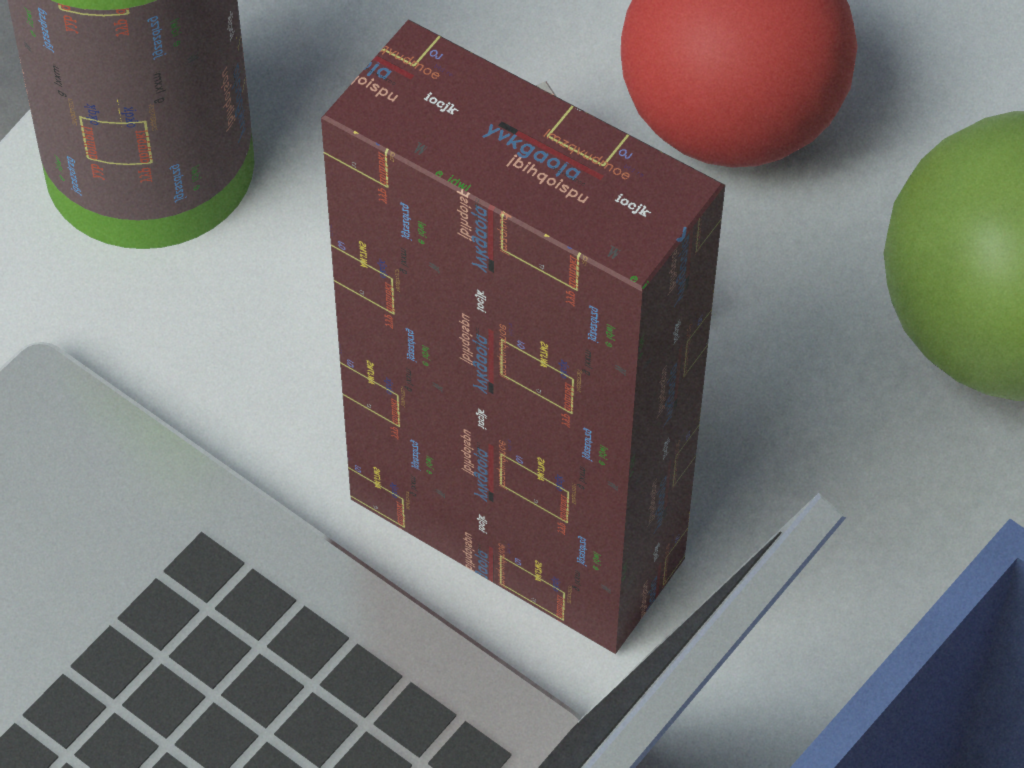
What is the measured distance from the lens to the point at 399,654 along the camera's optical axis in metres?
0.823

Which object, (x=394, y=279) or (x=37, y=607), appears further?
(x=37, y=607)

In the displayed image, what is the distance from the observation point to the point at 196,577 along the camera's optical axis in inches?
32.88

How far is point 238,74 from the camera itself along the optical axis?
881 mm

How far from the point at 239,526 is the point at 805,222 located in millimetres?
203

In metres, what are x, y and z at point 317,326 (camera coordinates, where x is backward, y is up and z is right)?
(-0.897, 0.017, -0.058)

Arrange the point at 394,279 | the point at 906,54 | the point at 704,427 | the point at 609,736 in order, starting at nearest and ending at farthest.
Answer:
1. the point at 609,736
2. the point at 394,279
3. the point at 704,427
4. the point at 906,54

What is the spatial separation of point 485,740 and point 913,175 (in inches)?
8.05

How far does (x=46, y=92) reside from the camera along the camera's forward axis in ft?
2.825

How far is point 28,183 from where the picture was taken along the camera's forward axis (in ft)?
3.035

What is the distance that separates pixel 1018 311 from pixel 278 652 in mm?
224

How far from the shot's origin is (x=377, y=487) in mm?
847

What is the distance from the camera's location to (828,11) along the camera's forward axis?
89.0cm

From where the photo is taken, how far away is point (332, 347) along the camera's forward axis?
2.929ft

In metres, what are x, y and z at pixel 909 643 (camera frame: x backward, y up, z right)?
(-0.648, -0.056, 0.086)

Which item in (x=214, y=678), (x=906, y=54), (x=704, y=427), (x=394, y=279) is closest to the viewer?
(x=394, y=279)

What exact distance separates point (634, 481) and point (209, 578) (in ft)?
0.456

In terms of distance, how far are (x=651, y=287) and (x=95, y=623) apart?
219 millimetres

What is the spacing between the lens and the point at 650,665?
0.690m

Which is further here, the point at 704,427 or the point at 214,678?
the point at 704,427

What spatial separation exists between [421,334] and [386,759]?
0.397 feet

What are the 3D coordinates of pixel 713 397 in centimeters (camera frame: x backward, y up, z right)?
(-88.4, -0.4, 5.9)

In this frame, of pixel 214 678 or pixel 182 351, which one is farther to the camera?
pixel 182 351
